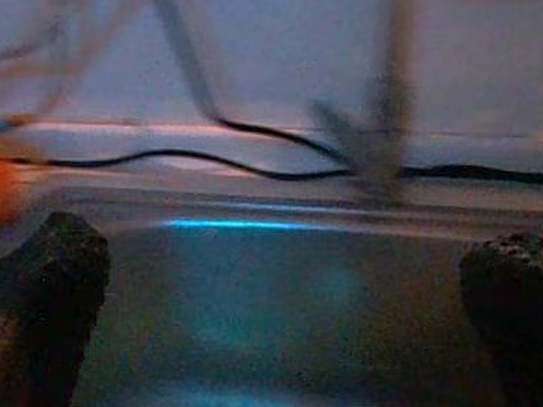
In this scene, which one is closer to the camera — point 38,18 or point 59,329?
point 59,329

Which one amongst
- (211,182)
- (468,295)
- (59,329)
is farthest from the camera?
(211,182)

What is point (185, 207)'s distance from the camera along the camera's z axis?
41.2cm

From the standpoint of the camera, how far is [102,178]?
453 mm

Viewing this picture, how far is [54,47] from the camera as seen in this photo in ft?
1.478

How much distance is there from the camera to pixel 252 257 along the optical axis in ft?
1.310

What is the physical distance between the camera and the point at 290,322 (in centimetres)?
41.0

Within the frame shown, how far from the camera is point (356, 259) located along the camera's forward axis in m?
0.391

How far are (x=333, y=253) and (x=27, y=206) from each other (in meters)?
0.228

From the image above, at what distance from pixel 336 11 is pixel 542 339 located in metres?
0.369

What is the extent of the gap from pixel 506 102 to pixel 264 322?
251mm

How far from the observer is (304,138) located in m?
0.449

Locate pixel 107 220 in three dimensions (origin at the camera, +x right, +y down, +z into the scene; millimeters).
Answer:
(-118, 12, 393)

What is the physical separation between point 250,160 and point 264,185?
0.103 ft

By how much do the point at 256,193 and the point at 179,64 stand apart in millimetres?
123

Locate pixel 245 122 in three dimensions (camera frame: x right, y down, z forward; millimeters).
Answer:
(-23, -67, 462)

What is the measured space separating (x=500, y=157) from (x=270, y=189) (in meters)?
0.183

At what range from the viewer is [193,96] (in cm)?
46.1

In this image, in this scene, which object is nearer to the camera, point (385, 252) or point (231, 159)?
point (385, 252)

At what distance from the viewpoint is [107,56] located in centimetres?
45.1

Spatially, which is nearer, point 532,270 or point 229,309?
point 532,270

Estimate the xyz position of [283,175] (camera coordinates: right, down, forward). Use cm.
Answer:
(0.9, -2.2, 45.3)

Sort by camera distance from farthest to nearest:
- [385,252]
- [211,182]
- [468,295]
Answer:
[211,182] > [385,252] > [468,295]
